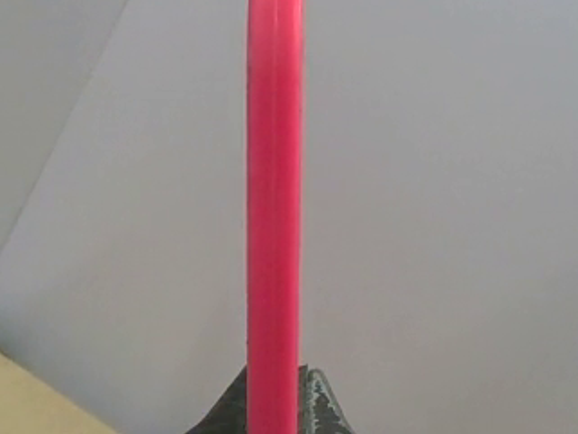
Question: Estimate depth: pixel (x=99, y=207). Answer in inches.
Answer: Seen from the camera, pixel (x=99, y=207) lies at a depth of 25.9 inches.

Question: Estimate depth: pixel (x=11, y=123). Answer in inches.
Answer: Seen from the camera, pixel (x=11, y=123) lies at a depth of 22.9 inches.

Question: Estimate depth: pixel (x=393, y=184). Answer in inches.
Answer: Seen from the camera, pixel (x=393, y=184) lies at a depth of 23.7 inches.

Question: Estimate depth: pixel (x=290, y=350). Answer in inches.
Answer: Seen from the camera, pixel (x=290, y=350) lies at a depth of 3.4 inches.

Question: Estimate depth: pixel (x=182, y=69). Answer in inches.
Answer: Seen from the camera, pixel (x=182, y=69) lies at a depth of 24.8 inches.

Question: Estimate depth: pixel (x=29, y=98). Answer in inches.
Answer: Seen from the camera, pixel (x=29, y=98) lies at a depth of 23.1 inches.

